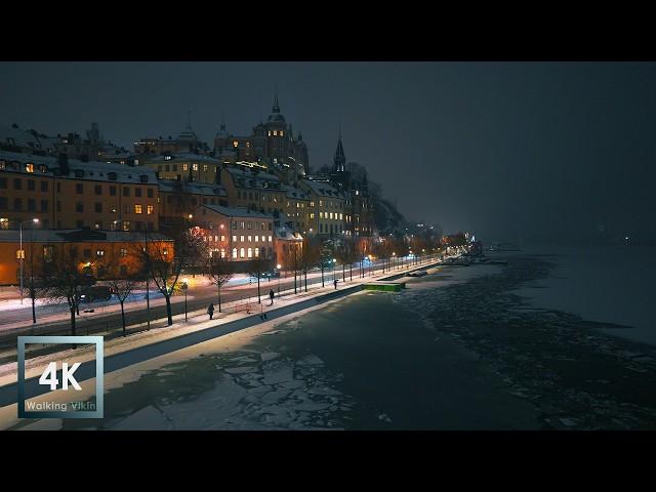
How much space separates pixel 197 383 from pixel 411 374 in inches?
399

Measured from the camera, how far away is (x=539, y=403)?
61.0 feet

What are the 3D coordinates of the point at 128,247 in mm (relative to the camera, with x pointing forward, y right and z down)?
(55656, -24171, 186)

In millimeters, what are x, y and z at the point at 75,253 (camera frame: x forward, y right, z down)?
(43594, -23994, 730)

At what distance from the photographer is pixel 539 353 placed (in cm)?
2717

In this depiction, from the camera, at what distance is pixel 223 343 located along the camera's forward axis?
28.1m

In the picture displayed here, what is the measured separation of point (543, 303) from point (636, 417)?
112 ft

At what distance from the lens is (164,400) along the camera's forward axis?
1819 centimetres

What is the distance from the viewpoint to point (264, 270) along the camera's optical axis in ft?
225

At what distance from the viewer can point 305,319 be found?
122 feet

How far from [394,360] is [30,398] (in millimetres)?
16925

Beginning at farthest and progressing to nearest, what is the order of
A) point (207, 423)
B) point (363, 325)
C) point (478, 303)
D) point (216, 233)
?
point (216, 233) → point (478, 303) → point (363, 325) → point (207, 423)

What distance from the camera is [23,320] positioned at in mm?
31953

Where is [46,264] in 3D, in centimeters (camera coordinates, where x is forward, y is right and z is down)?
(4109, -2519, 170)

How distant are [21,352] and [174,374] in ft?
28.4

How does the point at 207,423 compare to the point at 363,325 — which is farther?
the point at 363,325

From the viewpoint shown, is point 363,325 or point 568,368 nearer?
point 568,368

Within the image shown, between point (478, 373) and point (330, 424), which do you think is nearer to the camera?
point (330, 424)

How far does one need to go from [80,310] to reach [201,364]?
18555 millimetres

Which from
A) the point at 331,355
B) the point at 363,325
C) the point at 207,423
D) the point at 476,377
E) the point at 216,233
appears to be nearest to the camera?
the point at 207,423

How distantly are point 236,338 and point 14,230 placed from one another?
121ft

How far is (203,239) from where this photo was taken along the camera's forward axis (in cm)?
6700

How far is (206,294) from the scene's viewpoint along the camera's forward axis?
153 feet
